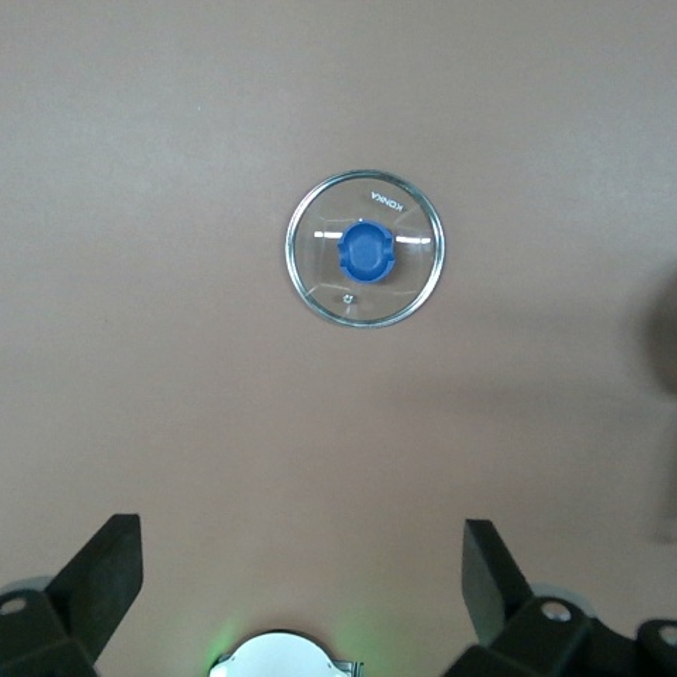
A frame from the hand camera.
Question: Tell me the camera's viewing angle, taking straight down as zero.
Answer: 12 degrees

